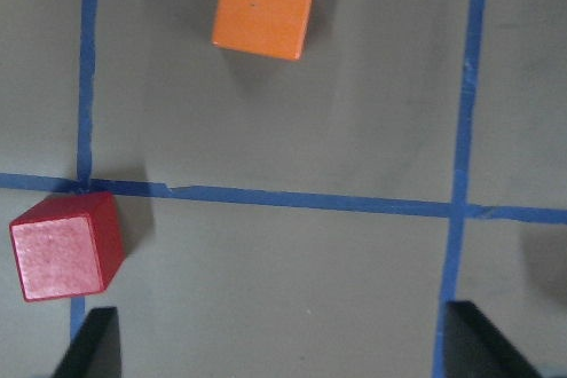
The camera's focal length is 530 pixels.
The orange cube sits 0.177 m from the gripper's fingertips.
